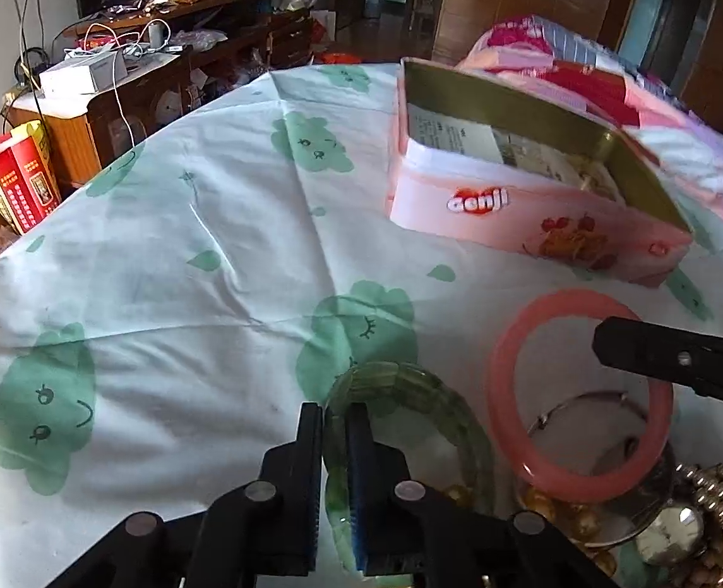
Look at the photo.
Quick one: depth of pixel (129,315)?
Pixel (129,315) lies at roughly 12.9 centimetres from the camera.

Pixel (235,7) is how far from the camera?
The z-distance from the camera to pixel (235,7) is 127.6 centimetres.

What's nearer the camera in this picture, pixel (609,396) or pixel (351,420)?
The nearer to the camera, of pixel (609,396) and pixel (351,420), is pixel (351,420).

